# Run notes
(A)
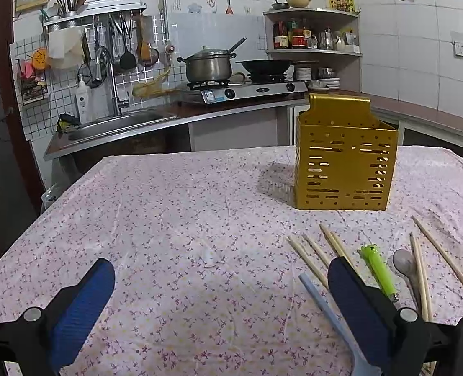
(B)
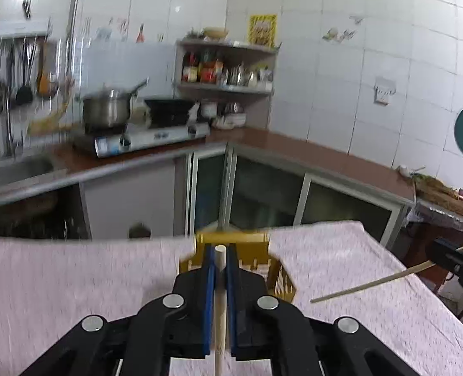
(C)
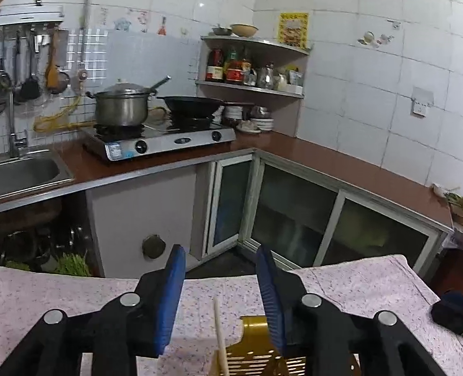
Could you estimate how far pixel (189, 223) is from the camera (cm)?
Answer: 135.4 cm
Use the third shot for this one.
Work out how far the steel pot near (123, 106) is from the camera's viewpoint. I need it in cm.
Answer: 95.7 cm
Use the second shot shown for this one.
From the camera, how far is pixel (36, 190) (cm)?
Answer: 72.3 cm
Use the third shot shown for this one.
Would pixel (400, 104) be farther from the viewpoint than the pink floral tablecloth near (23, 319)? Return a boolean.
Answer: True
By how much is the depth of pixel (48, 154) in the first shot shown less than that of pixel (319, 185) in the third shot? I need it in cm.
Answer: 43.7 cm
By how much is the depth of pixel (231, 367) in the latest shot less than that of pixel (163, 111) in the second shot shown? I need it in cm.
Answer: 113.5 cm
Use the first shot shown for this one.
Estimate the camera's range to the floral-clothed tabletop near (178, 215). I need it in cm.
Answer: 38.5 cm
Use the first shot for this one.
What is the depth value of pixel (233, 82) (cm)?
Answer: 162.6 cm
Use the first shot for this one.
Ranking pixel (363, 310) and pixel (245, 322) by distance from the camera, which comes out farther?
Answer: Pixel (245, 322)
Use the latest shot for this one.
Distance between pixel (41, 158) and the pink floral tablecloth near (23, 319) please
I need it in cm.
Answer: 84.5 cm
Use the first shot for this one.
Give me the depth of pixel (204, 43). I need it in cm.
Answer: 153.2 cm
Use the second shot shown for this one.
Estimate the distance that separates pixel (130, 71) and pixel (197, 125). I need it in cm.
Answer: 61.4 cm
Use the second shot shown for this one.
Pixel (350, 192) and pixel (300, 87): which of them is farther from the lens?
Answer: Pixel (300, 87)
